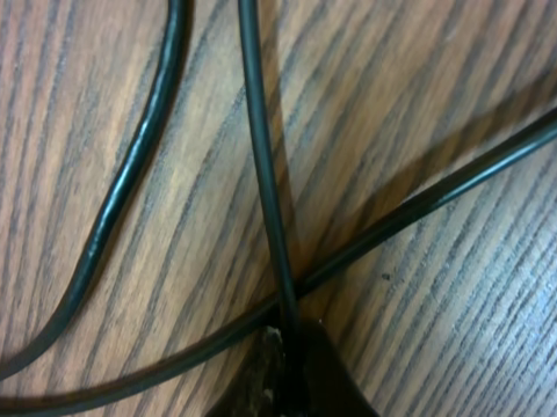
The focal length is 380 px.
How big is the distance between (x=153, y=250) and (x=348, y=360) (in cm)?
5.8

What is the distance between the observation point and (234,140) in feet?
0.29

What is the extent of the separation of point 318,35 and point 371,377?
8.4cm

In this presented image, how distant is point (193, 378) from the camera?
106 mm

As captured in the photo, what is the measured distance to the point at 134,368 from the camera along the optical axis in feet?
0.36

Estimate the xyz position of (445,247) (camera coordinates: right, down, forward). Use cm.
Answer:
(3.9, 0.9, 8.5)

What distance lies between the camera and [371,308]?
9.2cm

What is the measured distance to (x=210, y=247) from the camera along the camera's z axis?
96 millimetres

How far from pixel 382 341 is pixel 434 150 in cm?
4.9

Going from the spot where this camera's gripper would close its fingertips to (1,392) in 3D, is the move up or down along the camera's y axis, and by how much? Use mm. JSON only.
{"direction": "down", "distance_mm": 21}

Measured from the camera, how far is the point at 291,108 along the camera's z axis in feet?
0.28

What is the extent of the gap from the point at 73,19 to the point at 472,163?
0.316 feet

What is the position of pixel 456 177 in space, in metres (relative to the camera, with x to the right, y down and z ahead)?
(0.039, -0.007, 0.080)

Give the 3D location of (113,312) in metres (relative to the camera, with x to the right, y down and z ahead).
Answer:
(-0.045, 0.028, 0.106)

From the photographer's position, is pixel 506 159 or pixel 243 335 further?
pixel 243 335

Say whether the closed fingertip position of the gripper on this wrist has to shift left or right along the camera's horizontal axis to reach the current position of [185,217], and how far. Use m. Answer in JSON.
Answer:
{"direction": "left", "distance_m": 0.029}

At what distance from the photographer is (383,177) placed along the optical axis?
84 mm

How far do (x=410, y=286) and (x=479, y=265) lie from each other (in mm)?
17

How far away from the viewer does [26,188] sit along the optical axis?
10.2cm

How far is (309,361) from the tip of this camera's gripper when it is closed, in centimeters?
2.4

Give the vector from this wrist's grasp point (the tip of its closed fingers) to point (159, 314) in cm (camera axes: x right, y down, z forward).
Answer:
(-3.8, -0.6, 0.8)

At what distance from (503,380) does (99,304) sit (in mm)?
107

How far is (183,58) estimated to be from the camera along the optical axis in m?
0.09
